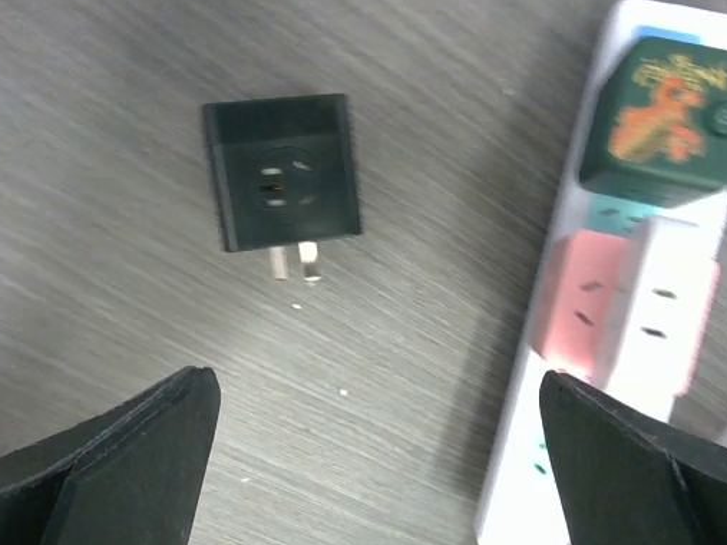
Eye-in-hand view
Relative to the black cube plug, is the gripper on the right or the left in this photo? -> right
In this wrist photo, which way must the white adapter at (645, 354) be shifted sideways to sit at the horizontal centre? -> left
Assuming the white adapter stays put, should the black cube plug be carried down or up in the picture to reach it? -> down
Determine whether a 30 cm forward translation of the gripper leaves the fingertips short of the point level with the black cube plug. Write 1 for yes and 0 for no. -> 0
